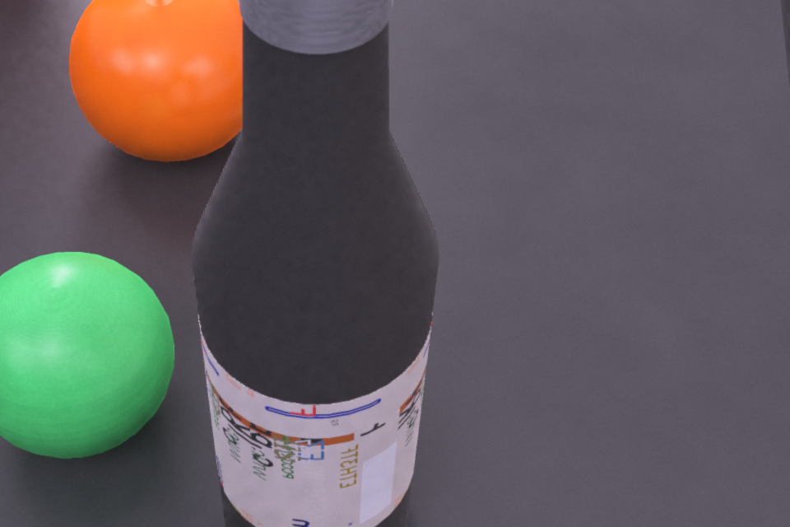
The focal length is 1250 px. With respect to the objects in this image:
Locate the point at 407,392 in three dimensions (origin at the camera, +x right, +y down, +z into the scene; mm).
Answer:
(3, 33, 320)

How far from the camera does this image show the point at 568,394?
44.4cm

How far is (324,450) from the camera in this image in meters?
0.319

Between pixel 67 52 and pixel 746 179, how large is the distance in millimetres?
294

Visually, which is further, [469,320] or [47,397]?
[469,320]

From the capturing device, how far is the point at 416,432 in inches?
13.91

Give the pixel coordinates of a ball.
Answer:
(79, 354)

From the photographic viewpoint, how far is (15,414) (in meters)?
0.377

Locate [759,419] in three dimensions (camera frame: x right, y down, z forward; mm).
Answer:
(129, 55, 441)

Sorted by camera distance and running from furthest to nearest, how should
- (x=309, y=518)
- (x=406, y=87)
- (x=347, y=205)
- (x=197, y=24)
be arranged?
(x=406, y=87)
(x=197, y=24)
(x=309, y=518)
(x=347, y=205)

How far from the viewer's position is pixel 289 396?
0.983 feet

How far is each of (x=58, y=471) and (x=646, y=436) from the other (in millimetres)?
201

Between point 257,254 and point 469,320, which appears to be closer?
point 257,254

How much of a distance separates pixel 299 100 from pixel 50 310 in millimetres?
163

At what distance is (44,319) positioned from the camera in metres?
0.373

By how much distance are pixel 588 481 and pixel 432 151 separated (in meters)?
0.160

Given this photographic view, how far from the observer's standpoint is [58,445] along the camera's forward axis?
1.262 ft

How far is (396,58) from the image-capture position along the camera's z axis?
0.550 m
